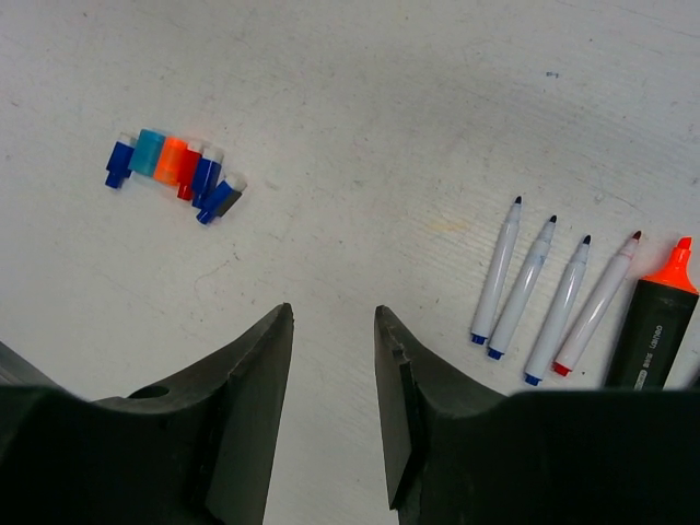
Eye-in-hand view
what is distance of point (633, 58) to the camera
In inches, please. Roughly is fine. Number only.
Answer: 9
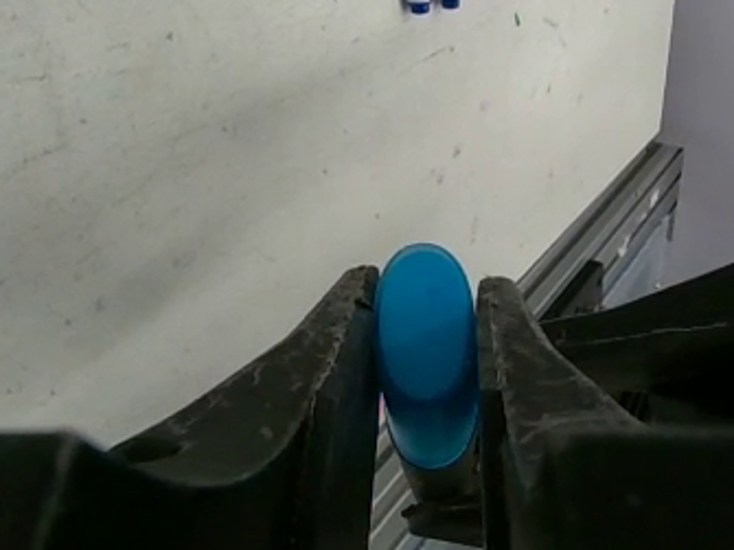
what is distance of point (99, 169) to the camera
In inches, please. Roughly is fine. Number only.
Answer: 9
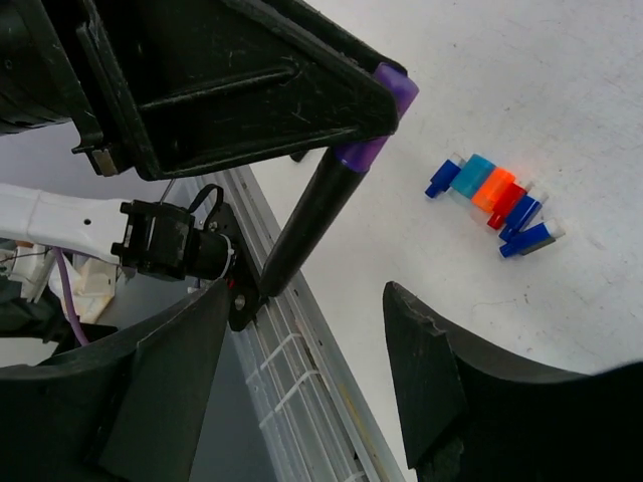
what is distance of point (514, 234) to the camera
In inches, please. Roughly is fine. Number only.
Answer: 11
